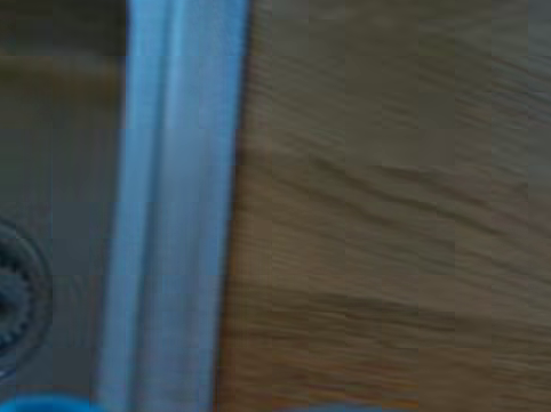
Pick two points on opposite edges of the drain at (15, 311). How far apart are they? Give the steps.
Real size: about 5.3 cm
Edge pixels: (15, 228), (15, 369)
Apparent size = 369 - 228 = 141 px
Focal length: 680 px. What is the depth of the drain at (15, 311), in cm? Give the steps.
Distance = focal length * real size / apparent size = 680 * 5.3 / 141 = 25.6 cm
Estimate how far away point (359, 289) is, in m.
0.252
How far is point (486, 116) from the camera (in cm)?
24.9
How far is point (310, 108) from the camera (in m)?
0.255
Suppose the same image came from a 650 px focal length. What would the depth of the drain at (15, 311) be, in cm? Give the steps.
Distance = focal length * real size / apparent size = 650 * 5.3 / 141 = 24.4 cm
